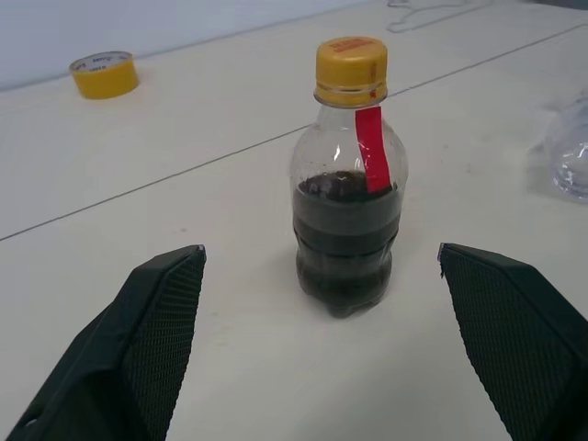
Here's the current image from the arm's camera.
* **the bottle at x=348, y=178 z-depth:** 16 cm
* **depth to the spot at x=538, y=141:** 34 cm
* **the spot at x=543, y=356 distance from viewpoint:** 6 cm
